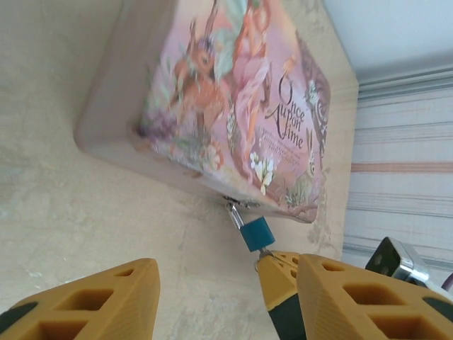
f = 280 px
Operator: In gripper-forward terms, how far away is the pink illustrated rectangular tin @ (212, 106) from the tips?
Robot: 109 mm.
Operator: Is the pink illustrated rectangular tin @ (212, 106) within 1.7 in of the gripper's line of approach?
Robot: Yes.
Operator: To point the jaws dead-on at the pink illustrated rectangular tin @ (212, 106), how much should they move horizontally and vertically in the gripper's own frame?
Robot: Left 9 mm, then up 29 mm.
